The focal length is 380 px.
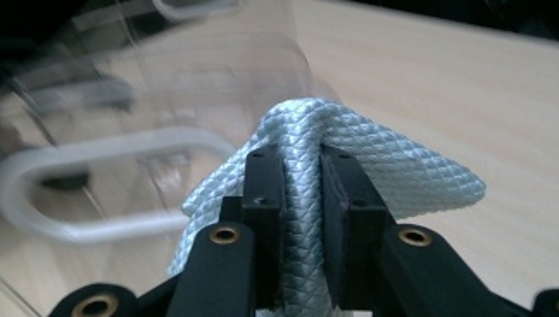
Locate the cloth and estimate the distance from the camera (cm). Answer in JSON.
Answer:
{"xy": [414, 174], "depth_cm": 11.4}

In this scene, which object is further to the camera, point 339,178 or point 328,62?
point 328,62

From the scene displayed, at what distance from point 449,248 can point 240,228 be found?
1.45 inches

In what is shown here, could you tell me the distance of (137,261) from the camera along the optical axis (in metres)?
0.241

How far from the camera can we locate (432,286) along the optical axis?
5.7 centimetres

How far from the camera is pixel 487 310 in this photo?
53 millimetres

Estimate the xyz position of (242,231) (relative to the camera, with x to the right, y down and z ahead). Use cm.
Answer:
(-0.7, 1.4, 7.0)

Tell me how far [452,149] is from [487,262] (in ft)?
0.333

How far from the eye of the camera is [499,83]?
0.353 meters

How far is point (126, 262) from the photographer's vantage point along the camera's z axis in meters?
0.241

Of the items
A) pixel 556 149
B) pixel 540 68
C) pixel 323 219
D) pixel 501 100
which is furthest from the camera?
pixel 540 68

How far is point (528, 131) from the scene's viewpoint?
29.6 cm

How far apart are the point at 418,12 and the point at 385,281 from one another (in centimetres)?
164.7

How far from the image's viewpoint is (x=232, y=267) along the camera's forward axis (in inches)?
2.38

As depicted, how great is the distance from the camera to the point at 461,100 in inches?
13.34

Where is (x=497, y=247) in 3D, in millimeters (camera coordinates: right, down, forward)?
(125, 51, 222)

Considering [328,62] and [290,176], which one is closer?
[290,176]

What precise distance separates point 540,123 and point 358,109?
0.141 metres
